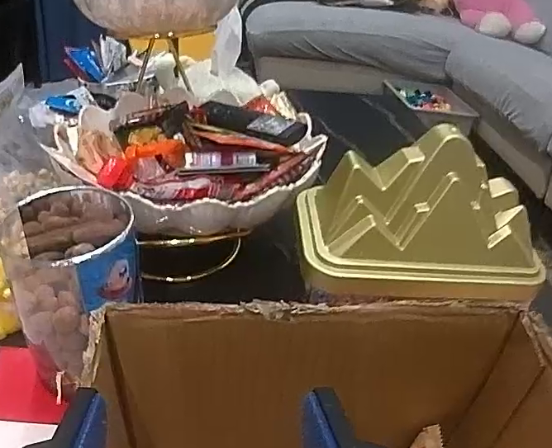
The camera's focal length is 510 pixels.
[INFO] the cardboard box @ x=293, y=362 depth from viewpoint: 26 cm
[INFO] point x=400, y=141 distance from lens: 85 cm
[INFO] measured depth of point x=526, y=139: 135 cm
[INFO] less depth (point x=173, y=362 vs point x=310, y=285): point x=173, y=362
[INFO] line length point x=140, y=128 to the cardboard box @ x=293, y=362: 38 cm
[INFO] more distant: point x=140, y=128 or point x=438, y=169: point x=140, y=128
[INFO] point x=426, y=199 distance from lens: 37 cm
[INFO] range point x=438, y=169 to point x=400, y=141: 50 cm
